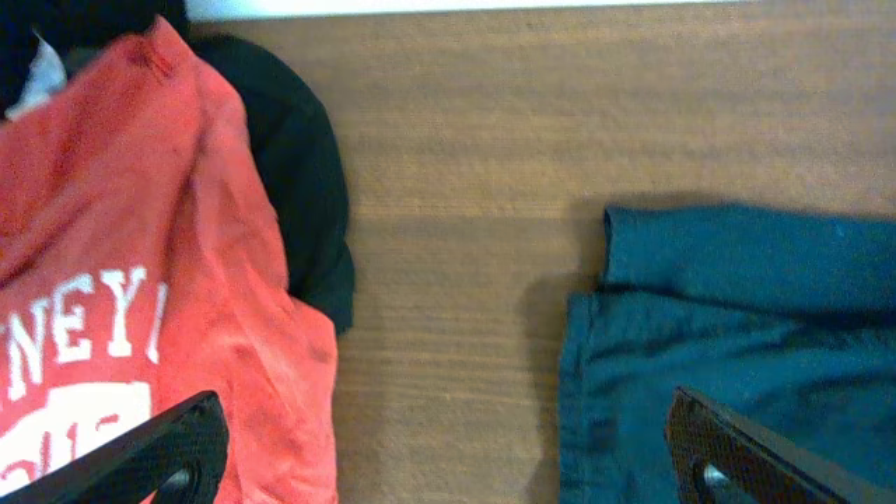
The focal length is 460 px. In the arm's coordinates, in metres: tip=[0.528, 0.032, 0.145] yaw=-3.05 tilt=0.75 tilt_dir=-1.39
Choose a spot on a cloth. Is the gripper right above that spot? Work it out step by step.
Cloth: pixel (150, 314)
Spot straight below the gripper: (470, 400)
Error right in the image ≈ -0.152 m
Error up in the image ≈ 0.038 m
Image right, in the arm's axes = (cos(yaw), sin(yaw)) = (cos(-3.05), sin(-3.05)) = (-0.996, -0.091)
Image up, in the arm's axes = (-sin(yaw), cos(yaw)) = (0.091, -0.996)
Move = error right * image right + error up * image up = -0.152 * (-0.996, -0.091) + 0.038 * (0.091, -0.996) = (0.155, -0.024) m
New position = tip + move = (0.528, 0.032) + (0.155, -0.024) = (0.683, 0.008) m
Distance to move = sqrt(0.155^2 + (-0.024)^2) = 0.157 m
Lined up (within 0.02 m)? 0.157 >= 0.02, so no
